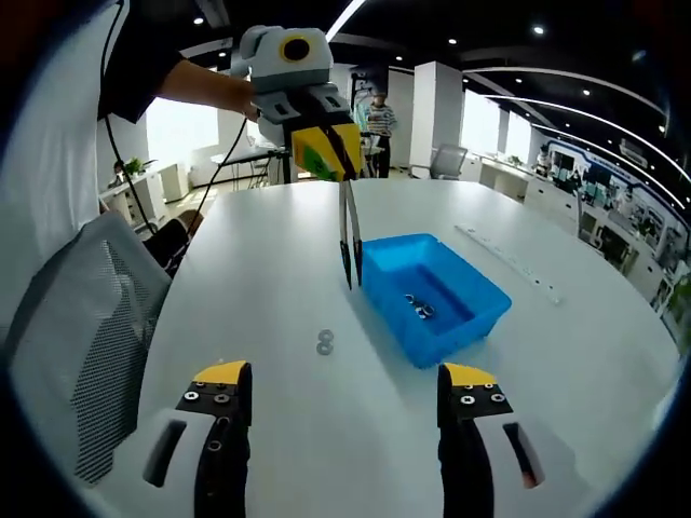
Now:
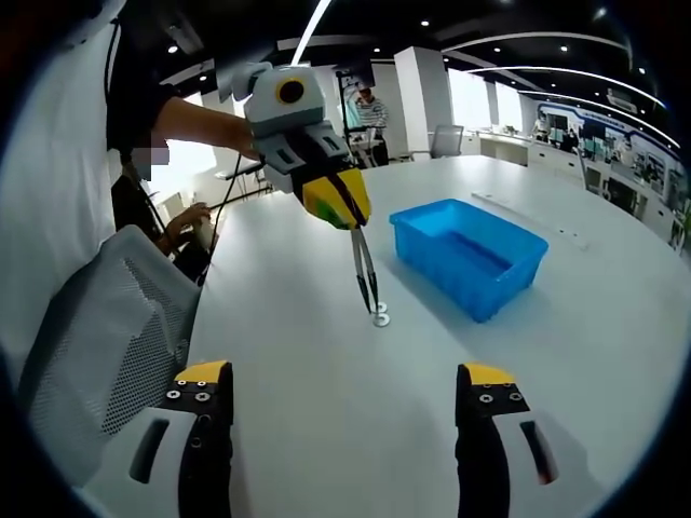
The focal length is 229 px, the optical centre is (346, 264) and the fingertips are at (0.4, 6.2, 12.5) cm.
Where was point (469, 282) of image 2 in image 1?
[415, 328]
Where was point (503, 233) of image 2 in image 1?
[469, 281]
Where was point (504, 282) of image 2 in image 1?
[453, 334]
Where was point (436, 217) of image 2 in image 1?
[406, 250]
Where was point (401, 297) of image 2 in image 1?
[349, 328]
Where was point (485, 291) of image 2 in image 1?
[430, 340]
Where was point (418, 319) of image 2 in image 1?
[360, 354]
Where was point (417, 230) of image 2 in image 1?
[377, 265]
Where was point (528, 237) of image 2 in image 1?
[493, 292]
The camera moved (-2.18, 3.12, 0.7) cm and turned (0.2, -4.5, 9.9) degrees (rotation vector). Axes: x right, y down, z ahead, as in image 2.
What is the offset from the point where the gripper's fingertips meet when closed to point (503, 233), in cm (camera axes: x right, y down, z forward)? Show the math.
Match in image 1: (469, 281)
Lens distortion: too large to triangulate
Depth by eye ≈ 23.4 cm
Right of the camera ≈ 19.5 cm
Down from the camera ≈ -3.8 cm
From the fingertips = (right, down, depth) - fingertips = (19.5, -3.8, 23.4) - (0.4, 6.2, 12.5) = (19.1, -10.0, 10.9) cm
Between the fingers? no
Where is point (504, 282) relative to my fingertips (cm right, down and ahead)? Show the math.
Match in image 1: (453, 334)
Lens distortion: too large to triangulate
Depth by eye ≈ 15.1 cm
Right of the camera ≈ 12.6 cm
Down from the camera ≈ 1.4 cm
From the fingertips = (right, down, depth) - fingertips = (12.6, 1.4, 15.1) - (0.4, 6.2, 12.5) = (12.2, -4.8, 2.6) cm
Between the fingers? no
